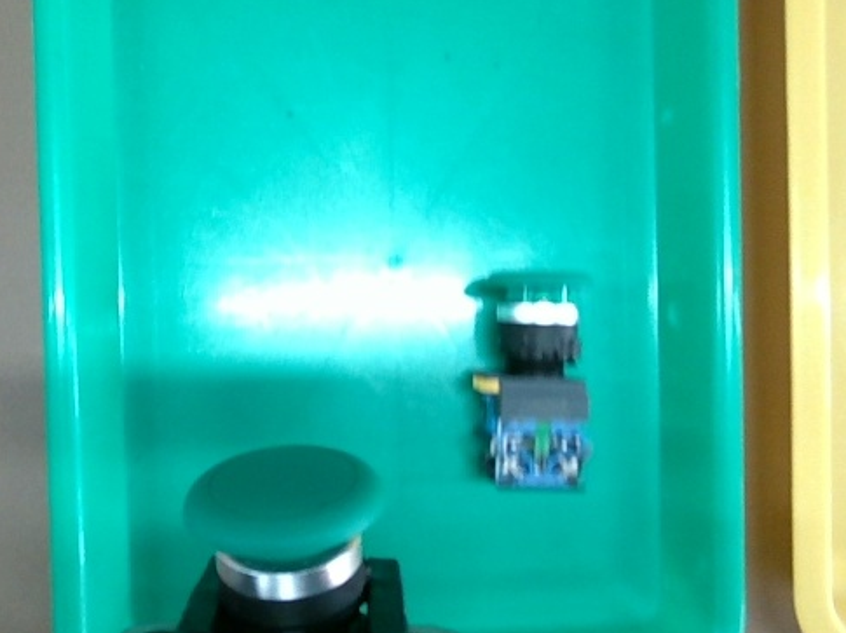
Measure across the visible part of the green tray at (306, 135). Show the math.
Actual span ≈ 25.0 cm
Edges: (46, 316), (738, 316)
Span in pixels = 738 − 46 = 692 px
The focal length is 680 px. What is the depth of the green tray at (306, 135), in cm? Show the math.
Distance = focal length × actual span / span in pixels = 680 × 25.0 / 692 = 24.6 cm
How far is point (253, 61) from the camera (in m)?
0.259
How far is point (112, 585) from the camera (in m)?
0.250
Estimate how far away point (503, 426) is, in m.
0.240
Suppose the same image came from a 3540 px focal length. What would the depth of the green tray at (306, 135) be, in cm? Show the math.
Distance = focal length × actual span / span in pixels = 3540 × 25.0 / 692 = 127.9 cm
